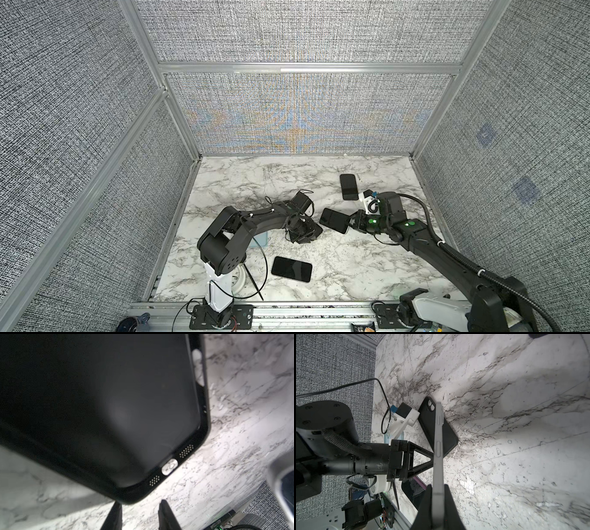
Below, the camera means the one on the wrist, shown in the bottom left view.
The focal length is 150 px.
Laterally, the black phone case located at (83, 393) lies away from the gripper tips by 20 millimetres left.
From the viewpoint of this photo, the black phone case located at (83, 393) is 54 millimetres away.
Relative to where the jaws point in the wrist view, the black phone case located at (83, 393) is 73 millimetres up.
